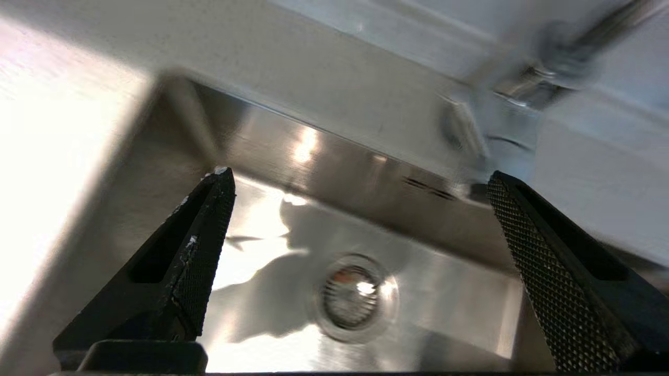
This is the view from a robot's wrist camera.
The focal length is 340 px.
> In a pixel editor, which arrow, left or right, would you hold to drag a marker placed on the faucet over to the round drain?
Left.
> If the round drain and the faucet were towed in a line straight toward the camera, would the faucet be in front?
Yes.
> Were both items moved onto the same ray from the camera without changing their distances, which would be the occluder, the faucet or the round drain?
The faucet.
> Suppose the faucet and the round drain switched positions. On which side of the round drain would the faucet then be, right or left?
Left.
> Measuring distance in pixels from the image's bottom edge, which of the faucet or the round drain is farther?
The faucet.
